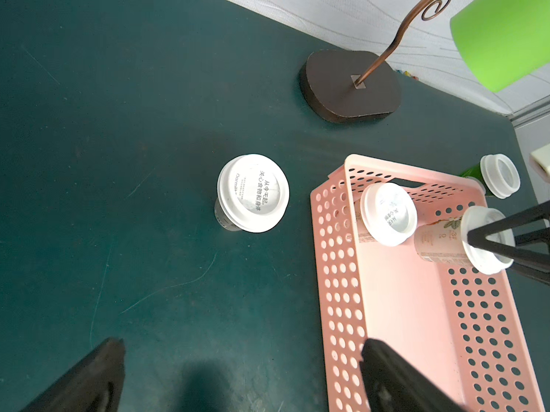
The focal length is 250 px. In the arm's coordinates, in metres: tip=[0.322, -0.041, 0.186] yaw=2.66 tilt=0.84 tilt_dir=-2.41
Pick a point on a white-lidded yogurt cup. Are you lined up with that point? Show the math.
White-lidded yogurt cup: at (251, 186)
Spot straight below the gripper: (182, 319)
Error right in the picture ≈ 0.049 m
Error up in the picture ≈ 0.117 m
Picture right, in the arm's axes = (cos(yaw), sin(yaw)) = (cos(2.66), sin(2.66)) = (-0.886, 0.463)
Picture up, in the arm's axes = (-sin(yaw), cos(yaw)) = (-0.463, -0.886)
Move = error right · picture right + error up · picture up = 0.049 · (-0.886, 0.463) + 0.117 · (-0.463, -0.886) = (-0.098, -0.081) m
Goal = tip + move = (0.322, -0.041) + (-0.098, -0.081) = (0.224, -0.122) m
Distance to move = √((-0.098)² + (-0.081)²) = 0.127 m
Lined up (within 0.02 m)? 0.127 ≥ 0.02, so no
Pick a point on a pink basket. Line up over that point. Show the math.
Pink basket: at (440, 310)
Spot straight below the gripper: (182, 319)
Error right in the picture ≈ 0.384 m
Error up in the picture ≈ 0.000 m
Picture right, in the arm's axes = (cos(yaw), sin(yaw)) = (cos(2.66), sin(2.66)) = (-0.886, 0.463)
Picture up, in the arm's axes = (-sin(yaw), cos(yaw)) = (-0.463, -0.886)
Move = error right · picture right + error up · picture up = 0.384 · (-0.886, 0.463) + 0.000 · (-0.463, -0.886) = (-0.340, 0.178) m
Goal = tip + move = (0.322, -0.041) + (-0.340, 0.178) = (-0.018, 0.137) m
Distance to move = √((-0.340)² + 0.178²) = 0.384 m
Lined up before the move (within 0.02 m)? 0.384 ≥ 0.02, so no
